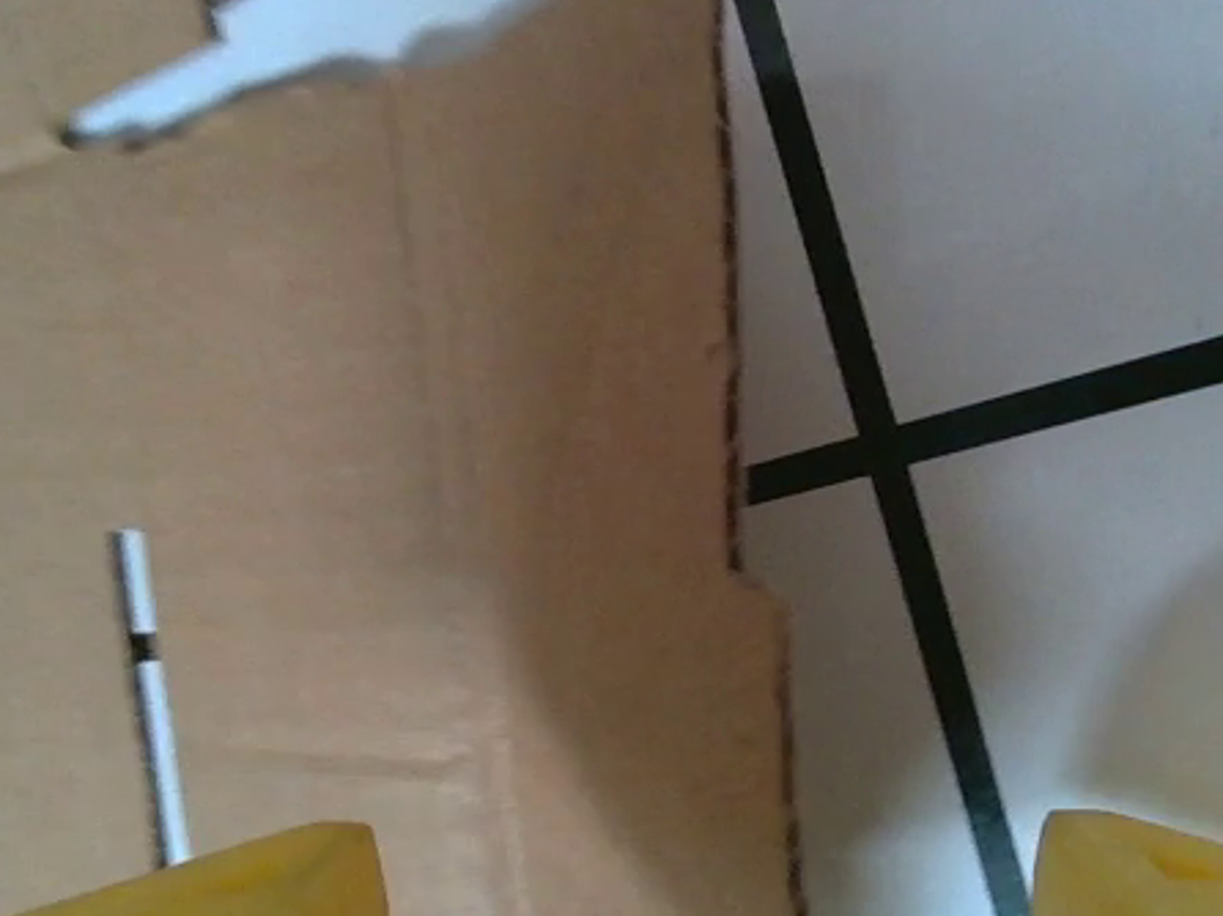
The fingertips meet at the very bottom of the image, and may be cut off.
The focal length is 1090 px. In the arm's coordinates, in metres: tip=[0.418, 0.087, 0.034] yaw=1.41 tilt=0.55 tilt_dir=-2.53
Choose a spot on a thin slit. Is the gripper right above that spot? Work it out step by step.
Thin slit: pixel (146, 684)
Going straight down, the gripper lands at: (794, 780)
Gap right in the picture: about -0.096 m
Gap up in the picture: about 0.002 m
Picture right, in the arm's axes = (cos(yaw), sin(yaw)) = (cos(1.41), sin(1.41)) = (0.160, 0.987)
Picture up, in the arm's axes = (-sin(yaw), cos(yaw)) = (-0.987, 0.160)
Move = gap right * picture right + gap up * picture up = -0.096 * (0.160, 0.987) + 0.002 * (-0.987, 0.160) = (-0.017, -0.094) m
Target = tip + move = (0.418, 0.087) + (-0.017, -0.094) = (0.401, -0.007) m
Distance to move = sqrt((-0.017)^2 + (-0.094)^2) = 0.096 m
Lined up (within 0.02 m)? 0.096 >= 0.02, so no
